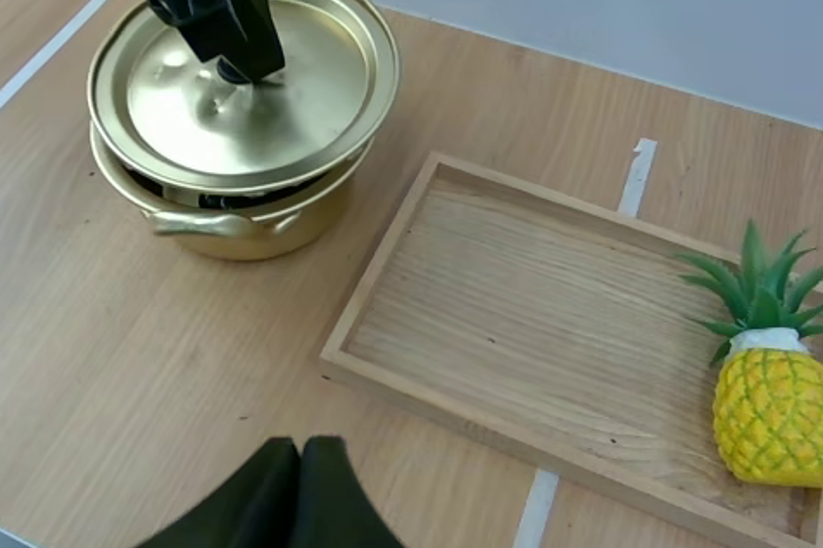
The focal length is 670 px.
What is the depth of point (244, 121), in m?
0.364
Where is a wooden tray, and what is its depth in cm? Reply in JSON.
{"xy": [515, 312], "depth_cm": 38.7}
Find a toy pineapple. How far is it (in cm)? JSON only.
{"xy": [782, 417], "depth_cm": 29.7}
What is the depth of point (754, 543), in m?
0.312
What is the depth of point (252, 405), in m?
0.368
